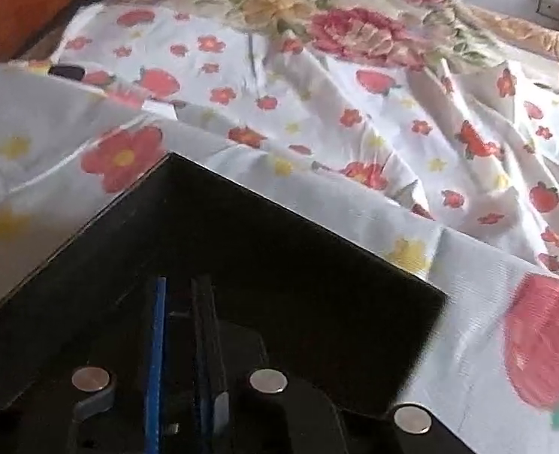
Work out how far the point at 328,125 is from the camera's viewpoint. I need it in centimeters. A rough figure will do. Roughly 68 centimeters from the viewpoint.
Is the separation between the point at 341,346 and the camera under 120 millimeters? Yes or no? No
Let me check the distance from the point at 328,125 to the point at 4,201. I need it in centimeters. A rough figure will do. Best guess: 52 centimeters.
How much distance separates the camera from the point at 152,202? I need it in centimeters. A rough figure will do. It's about 19 centimeters away.
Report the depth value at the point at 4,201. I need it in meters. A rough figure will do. It's about 0.24 meters away.
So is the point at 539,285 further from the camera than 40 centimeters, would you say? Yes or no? No
